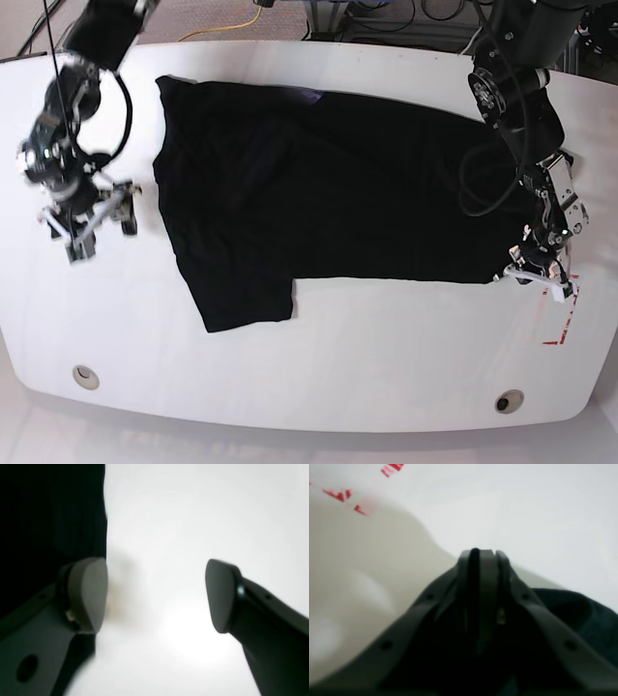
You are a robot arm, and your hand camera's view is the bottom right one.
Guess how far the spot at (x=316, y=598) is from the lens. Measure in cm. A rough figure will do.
about 12 centimeters

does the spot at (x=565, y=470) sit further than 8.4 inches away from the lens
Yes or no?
no

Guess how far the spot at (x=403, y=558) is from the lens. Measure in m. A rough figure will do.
about 0.13 meters

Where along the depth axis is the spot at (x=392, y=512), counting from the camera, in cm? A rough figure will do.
about 14 centimeters

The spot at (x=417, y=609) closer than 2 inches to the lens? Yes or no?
no

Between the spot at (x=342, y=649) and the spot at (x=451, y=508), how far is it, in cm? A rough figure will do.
about 11 centimeters

